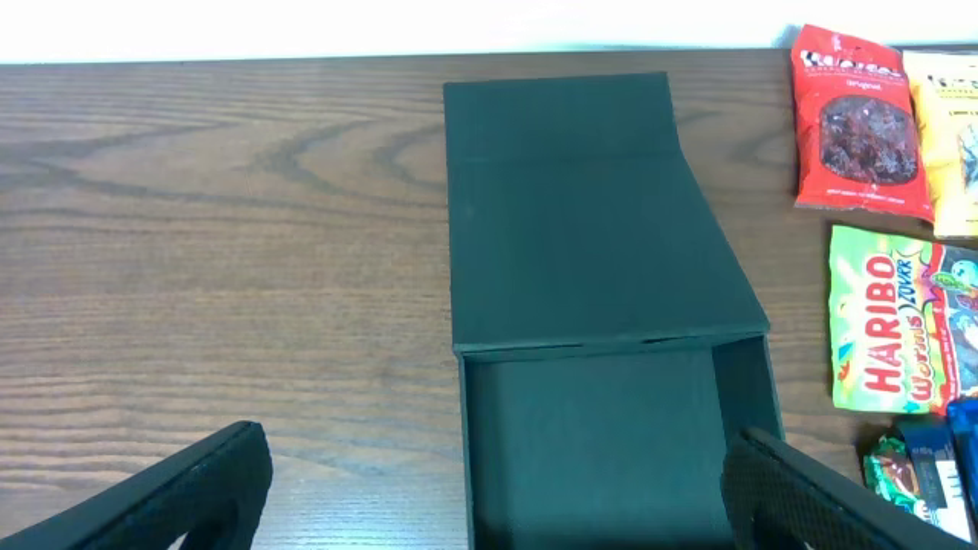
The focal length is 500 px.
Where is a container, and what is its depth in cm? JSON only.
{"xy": [595, 262], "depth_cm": 34.7}
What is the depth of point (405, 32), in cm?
46.0
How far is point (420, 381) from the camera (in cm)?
37.8
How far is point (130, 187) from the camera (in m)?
0.41
